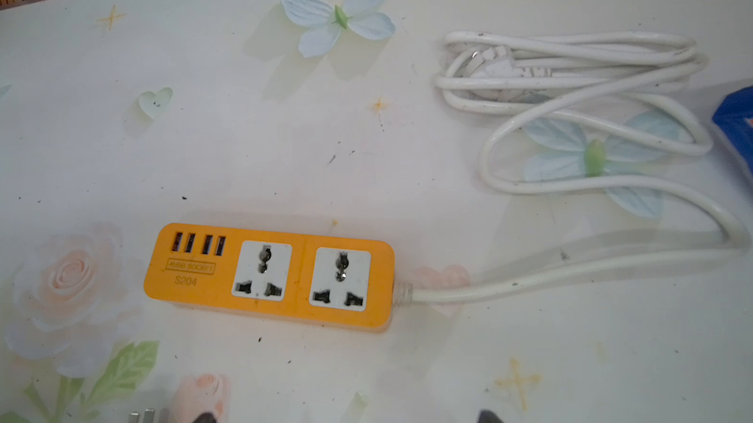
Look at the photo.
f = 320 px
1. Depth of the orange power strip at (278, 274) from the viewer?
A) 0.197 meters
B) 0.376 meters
A) 0.197 meters
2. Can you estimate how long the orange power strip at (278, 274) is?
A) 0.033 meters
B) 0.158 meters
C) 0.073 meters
B) 0.158 meters
